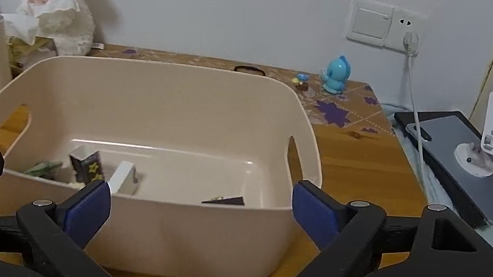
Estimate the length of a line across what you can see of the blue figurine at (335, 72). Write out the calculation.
Real span ≈ 7.3 cm
Opposite edges: (328, 92), (343, 55)
Apparent span = √((343 - 328)² + (92 - 55)²) = 40 px
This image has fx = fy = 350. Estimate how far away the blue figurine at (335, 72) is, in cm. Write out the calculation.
Depth = focal length × real span / apparent span = 350 × 7.3 / 40 = 63.9 cm
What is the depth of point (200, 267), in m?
0.26
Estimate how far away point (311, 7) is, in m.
0.64
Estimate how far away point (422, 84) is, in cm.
67.9
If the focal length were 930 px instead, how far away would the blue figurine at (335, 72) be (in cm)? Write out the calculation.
Depth = focal length × real span / apparent span = 930 × 7.3 / 40 = 169.7 cm
